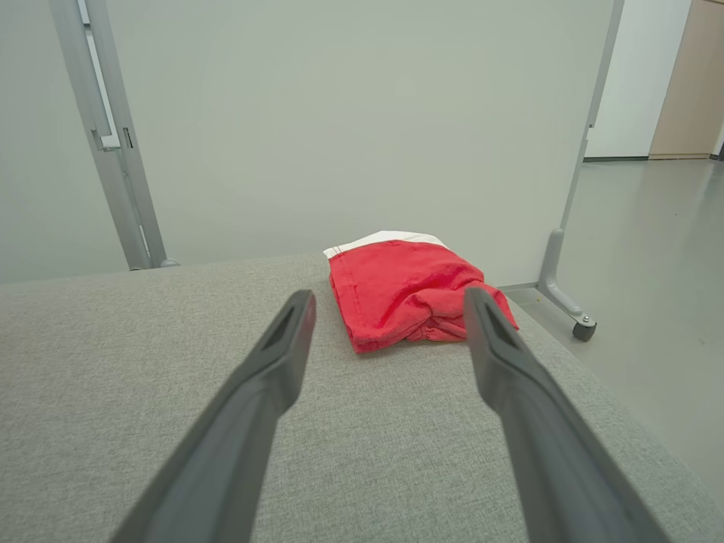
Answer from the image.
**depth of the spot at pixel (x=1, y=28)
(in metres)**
0.473 metres.

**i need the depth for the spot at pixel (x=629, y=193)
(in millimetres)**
2199 millimetres.

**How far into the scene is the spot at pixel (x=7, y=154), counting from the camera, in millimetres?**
543 millimetres.

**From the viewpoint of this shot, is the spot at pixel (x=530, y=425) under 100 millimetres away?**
Yep.

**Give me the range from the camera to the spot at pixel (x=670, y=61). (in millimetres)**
2555 millimetres.

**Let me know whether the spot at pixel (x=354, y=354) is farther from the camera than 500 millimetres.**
Nope.

